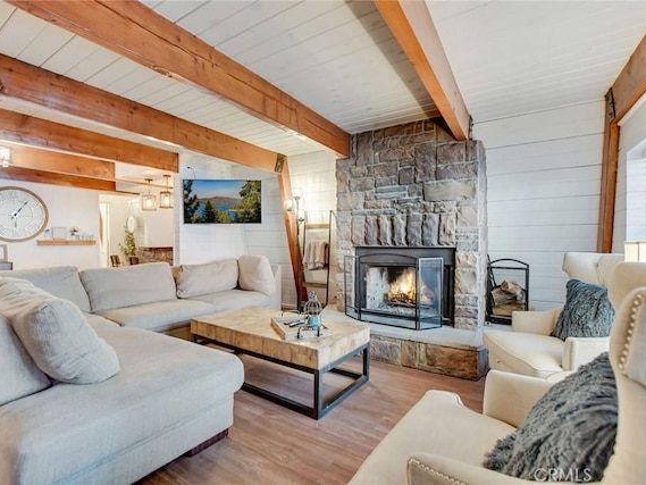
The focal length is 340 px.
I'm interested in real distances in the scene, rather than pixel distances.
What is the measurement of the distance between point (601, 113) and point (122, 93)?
13.7ft

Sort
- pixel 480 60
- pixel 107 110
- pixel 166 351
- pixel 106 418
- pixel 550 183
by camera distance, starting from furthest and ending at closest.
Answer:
pixel 550 183 → pixel 107 110 → pixel 480 60 → pixel 166 351 → pixel 106 418

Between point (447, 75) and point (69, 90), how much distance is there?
2859 millimetres

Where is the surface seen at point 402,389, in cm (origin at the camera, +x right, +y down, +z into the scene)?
(61, 114, 266)

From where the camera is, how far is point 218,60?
7.34 ft

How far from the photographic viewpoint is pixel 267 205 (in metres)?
5.44

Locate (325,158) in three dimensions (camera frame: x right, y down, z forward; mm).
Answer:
(22, -1181, 4753)

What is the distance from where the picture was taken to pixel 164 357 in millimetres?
1816

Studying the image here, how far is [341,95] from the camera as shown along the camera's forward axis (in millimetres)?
2945

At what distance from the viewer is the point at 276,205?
5.37 meters

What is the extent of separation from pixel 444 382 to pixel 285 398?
4.33 feet

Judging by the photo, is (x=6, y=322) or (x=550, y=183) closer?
(x=6, y=322)

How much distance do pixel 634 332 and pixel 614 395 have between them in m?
0.23

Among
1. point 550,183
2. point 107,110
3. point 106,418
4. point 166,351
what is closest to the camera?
point 106,418

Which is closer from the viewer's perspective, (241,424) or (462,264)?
(241,424)

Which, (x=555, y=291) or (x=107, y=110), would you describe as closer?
(x=107, y=110)

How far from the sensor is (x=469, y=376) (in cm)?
287

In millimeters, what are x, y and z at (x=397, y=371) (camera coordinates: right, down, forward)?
(652, 1138, 3008)

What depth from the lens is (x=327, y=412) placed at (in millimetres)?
2237

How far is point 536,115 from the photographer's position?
10.9 ft

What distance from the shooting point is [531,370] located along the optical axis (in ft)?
6.61

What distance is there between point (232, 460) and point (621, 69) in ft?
11.9

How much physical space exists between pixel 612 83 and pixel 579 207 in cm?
105
